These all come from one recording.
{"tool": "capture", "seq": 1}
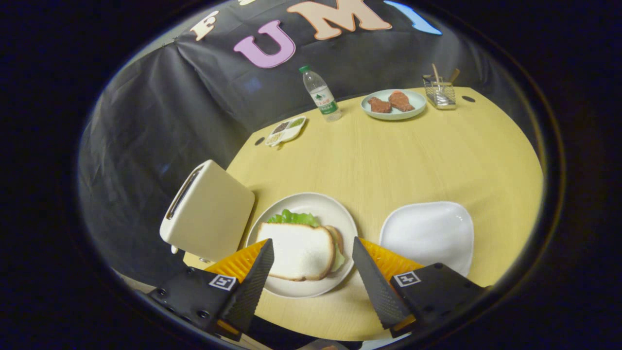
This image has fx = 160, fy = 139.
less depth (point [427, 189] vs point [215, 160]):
point [427, 189]
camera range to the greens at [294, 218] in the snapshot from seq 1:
27 cm
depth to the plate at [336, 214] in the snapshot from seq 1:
26 cm
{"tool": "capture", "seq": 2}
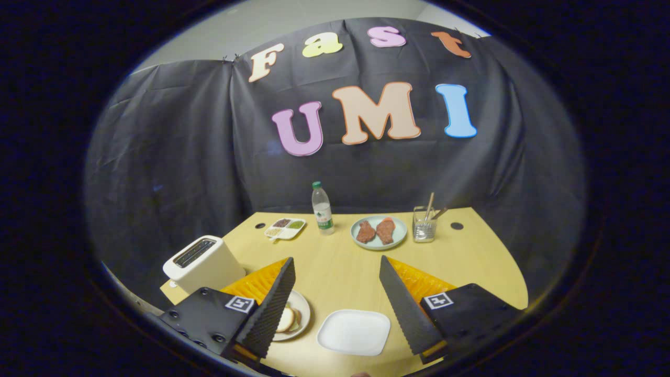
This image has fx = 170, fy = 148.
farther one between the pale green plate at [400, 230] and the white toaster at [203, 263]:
the pale green plate
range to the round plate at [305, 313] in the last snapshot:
29 cm
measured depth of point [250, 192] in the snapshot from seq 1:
37 cm
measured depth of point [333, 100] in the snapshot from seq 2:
65 cm
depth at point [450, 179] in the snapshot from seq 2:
65 cm
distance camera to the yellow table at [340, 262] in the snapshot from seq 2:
49 cm
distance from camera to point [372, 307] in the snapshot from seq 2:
31 cm
